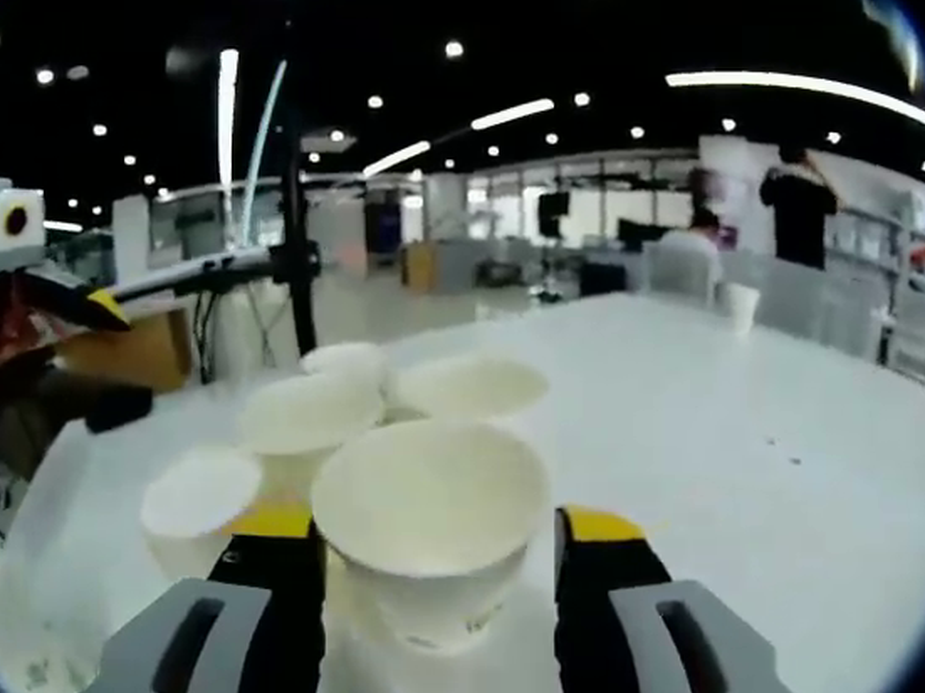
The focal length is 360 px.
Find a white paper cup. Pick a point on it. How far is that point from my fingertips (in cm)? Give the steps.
Where the fingertips would meet: at (466, 497), depth ≈ 12.8 cm
White paper cup: at (474, 385), depth ≈ 18.0 cm
Forward = object depth - fingertip depth = 18.0 - 12.8 = 5.2 cm
Right of the fingertips ≈ 0.8 cm
Down from the fingertips ≈ -3.9 cm
Distance = √(forward² + right² + down²) = √(5.2² + 0.8² + (-3.9)²) = 6.5 cm
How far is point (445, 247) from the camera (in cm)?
493.3
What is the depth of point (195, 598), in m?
0.049
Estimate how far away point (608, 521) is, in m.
0.088
